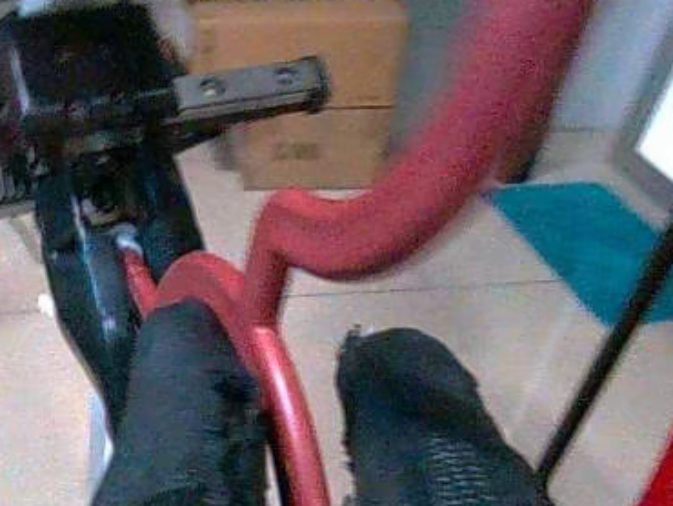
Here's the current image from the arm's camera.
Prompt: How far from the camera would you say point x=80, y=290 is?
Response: 15.5cm

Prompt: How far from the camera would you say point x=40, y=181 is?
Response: 16.4cm

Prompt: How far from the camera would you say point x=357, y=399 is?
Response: 7.6cm

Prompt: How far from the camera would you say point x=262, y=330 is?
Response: 7.7cm

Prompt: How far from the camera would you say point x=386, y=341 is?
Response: 8.9cm

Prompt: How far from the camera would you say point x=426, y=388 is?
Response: 7.4cm

